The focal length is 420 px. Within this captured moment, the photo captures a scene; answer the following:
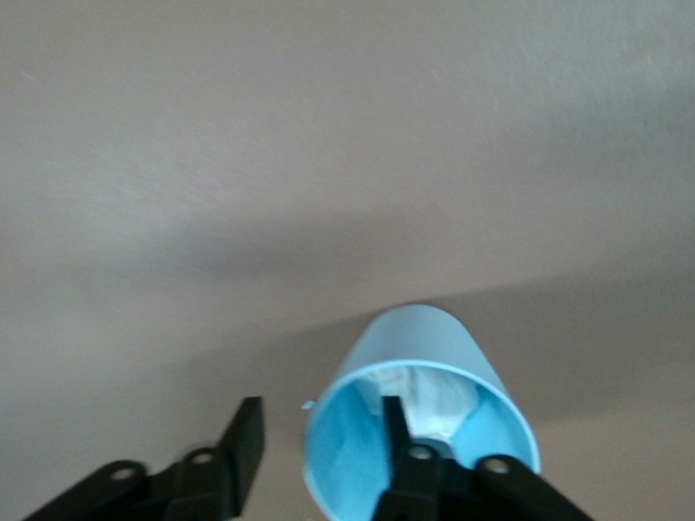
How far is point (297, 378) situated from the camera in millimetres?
237

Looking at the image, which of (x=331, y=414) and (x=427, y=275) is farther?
(x=427, y=275)

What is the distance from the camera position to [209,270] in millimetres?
230

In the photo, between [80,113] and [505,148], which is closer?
[505,148]

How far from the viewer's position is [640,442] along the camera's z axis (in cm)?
21.4

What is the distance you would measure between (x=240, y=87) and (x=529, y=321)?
183 millimetres

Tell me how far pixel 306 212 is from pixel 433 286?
7.4cm

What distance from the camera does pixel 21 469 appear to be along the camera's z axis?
289mm

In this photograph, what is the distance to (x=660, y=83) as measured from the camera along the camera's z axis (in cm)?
17.6

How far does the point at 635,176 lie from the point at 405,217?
0.341 ft

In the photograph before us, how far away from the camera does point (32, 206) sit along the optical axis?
238 mm

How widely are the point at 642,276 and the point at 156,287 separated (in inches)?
9.87

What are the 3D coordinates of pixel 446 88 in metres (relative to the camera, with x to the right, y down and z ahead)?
(0.044, -0.079, 0.190)

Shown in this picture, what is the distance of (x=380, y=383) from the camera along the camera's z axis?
200mm

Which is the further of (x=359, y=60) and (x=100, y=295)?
(x=100, y=295)

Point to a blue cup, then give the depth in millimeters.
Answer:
(418, 342), 155 millimeters

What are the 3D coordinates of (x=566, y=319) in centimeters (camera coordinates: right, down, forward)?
(10.6, 2.8, 20.5)

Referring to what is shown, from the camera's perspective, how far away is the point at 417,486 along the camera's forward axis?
0.097 metres
